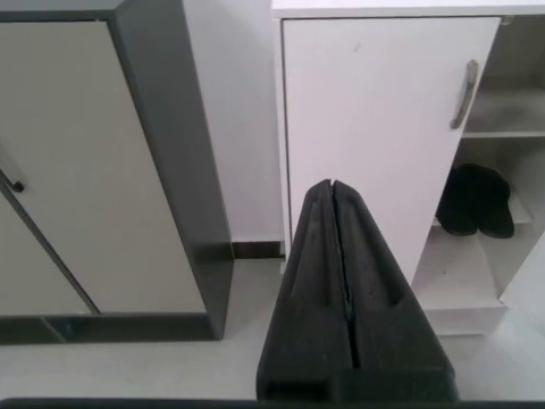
Prompt: Between the spot at pixel (471, 122) and the spot at pixel (86, 275), which is nearer the lens?
Response: the spot at pixel (471, 122)

Prompt: Tell me which of the spot at pixel (176, 186) and the spot at pixel (19, 267) is more distant from the lens.
Response: the spot at pixel (19, 267)

Prompt: Report the depth value at the spot at pixel (528, 46). No need to be exact.
Response: 0.71 metres

Prompt: In terms of distance from the camera, does the spot at pixel (15, 264) exceed the spot at pixel (152, 214)?
Response: yes

